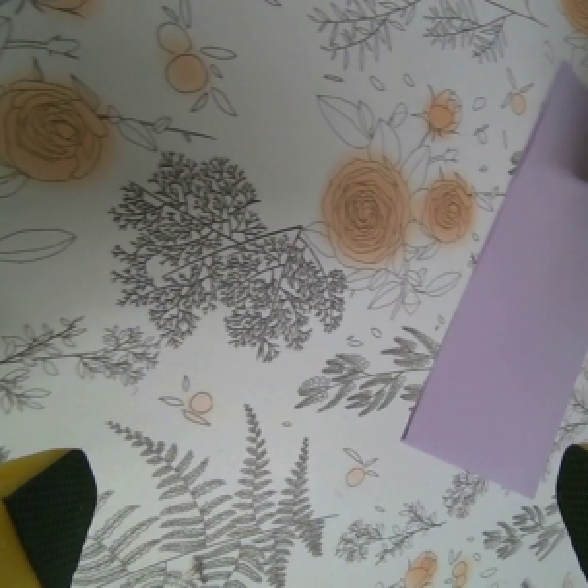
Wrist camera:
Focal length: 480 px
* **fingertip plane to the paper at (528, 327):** 0.135 m.
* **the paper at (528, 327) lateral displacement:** Right by 0.103 m.
